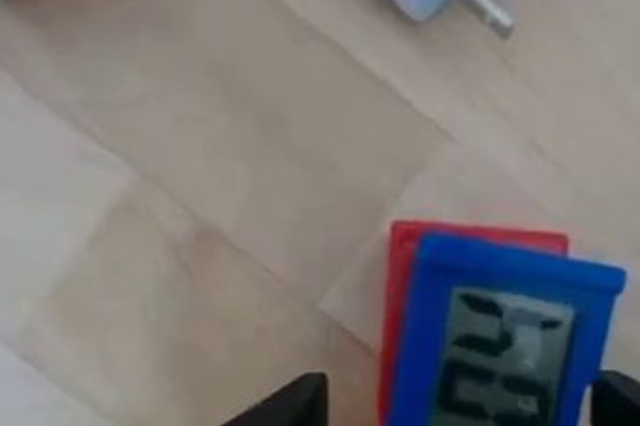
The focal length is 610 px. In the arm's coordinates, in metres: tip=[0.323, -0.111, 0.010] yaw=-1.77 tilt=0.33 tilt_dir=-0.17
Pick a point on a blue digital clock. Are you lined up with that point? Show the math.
Blue digital clock: at (511, 306)
Spot straight below the gripper: (469, 398)
Error right in the image ≈ 0.007 m
Error up in the image ≈ 0.017 m
Image right, in the arm's axes = (cos(yaw), sin(yaw)) = (cos(-1.77), sin(-1.77)) = (-0.198, -0.980)
Image up, in the arm's axes = (-sin(yaw), cos(yaw)) = (0.980, -0.198)
Move = error right · image right + error up · image up = 0.007 · (-0.198, -0.980) + 0.017 · (0.980, -0.198) = (0.015, -0.010) m
Target = tip + move = (0.323, -0.111) + (0.015, -0.010) = (0.338, -0.121) m
Distance to move = √(0.015² + (-0.010)²) = 0.018 m
Lined up (within 0.02 m)? 0.018 < 0.02, so yes
